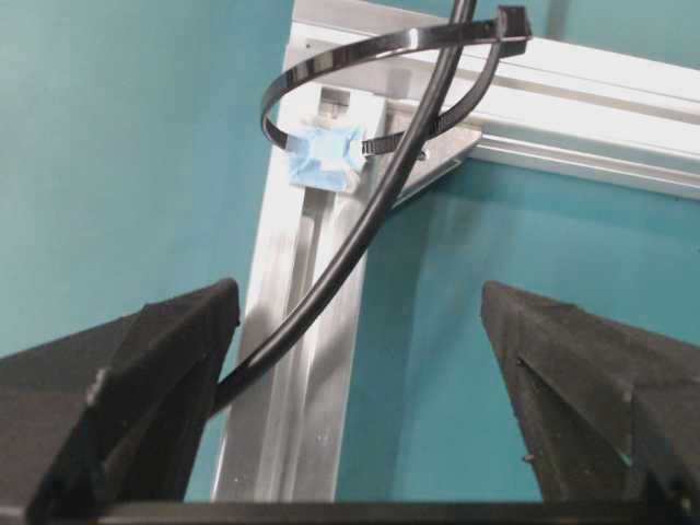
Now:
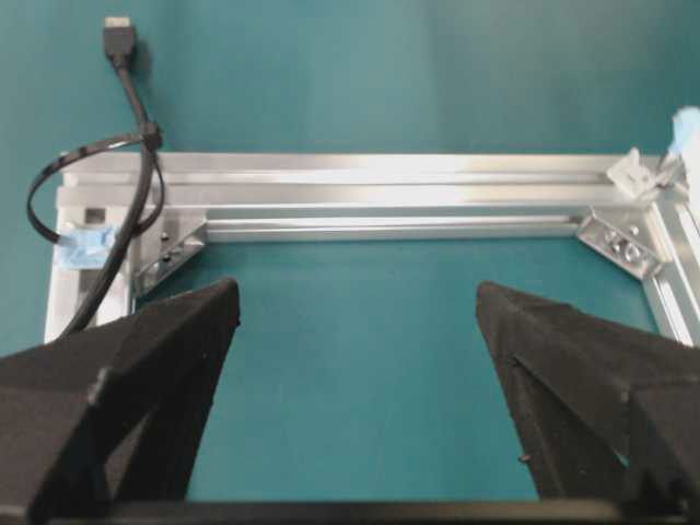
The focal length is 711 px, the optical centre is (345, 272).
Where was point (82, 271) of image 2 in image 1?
[309, 190]
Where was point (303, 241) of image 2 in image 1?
[591, 178]
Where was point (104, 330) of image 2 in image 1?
on the gripper
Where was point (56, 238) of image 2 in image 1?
[283, 140]
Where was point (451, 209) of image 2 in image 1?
out of view
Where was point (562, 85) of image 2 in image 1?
out of view
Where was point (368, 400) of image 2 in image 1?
hidden
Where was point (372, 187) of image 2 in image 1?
out of view
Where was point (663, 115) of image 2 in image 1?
out of view
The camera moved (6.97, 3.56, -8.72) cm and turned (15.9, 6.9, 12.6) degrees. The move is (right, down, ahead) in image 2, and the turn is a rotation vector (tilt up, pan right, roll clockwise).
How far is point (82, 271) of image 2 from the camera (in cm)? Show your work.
In image 1: (309, 190)
Lens distortion: small
Corrected for the turn = (309, 190) rotated by (-15.9, -6.9, -12.6) degrees = (226, 407)
Parallax in x = 226 - 82 = 144 px
Pixels from centre = 226 - 345 = -119 px
Depth = (focal length * move right - pixels from centre * move ahead) / parallax = (711 * 6.97 - (-119) * (-8.72)) / 144 = (4955.67 - 1037.68) / 144 = 3917.99 / 144 = 27.2 cm
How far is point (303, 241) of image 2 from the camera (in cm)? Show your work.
In image 1: (591, 178)
Lens distortion: small
Corrected for the turn = (591, 178) rotated by (-15.9, -6.9, -12.6) degrees = (493, 335)
Parallax in x = 493 - 303 = 190 px
Pixels from centre = 493 - 345 = 148 px
Depth = (focal length * move right - pixels from centre * move ahead) / parallax = (711 * 6.97 - 148 * (-8.72)) / 190 = (4955.67 - (-1290.56)) / 190 = 6246.23 / 190 = 32.9 cm
